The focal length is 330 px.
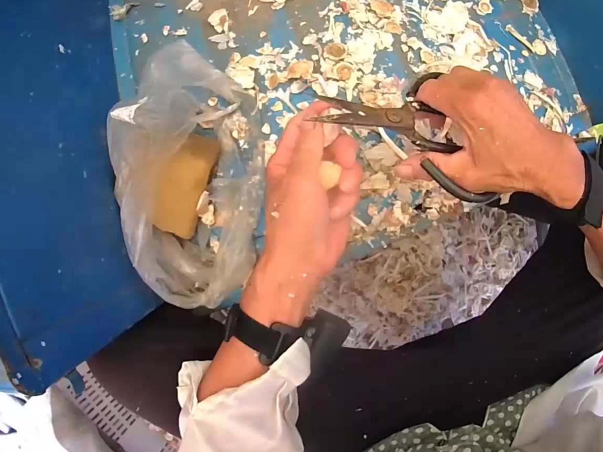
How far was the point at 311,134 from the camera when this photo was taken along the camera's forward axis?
22.9 centimetres

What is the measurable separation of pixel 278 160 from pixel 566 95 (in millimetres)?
416

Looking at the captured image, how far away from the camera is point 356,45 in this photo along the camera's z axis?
31.7cm

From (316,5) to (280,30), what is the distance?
0.182 feet

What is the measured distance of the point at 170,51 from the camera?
0.727 feet

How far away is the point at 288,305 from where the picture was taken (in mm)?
234

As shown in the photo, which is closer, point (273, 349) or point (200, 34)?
point (273, 349)

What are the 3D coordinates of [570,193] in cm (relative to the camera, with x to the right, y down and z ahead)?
(20.1, -1.9, 18.0)

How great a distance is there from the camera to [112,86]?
0.314 metres

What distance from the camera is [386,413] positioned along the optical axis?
29.3cm

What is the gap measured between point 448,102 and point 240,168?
20.6 cm

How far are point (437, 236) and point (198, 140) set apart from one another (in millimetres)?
413

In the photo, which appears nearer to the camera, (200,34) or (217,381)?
(217,381)

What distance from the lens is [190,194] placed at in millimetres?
296

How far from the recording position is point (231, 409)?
0.693 feet

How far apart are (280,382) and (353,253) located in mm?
161

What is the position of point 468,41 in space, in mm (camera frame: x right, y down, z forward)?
(201, -222, 308)

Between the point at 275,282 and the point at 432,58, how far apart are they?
30.0 centimetres

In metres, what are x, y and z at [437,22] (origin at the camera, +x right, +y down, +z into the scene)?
(0.163, -0.245, 0.311)

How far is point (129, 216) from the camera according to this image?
0.228 meters
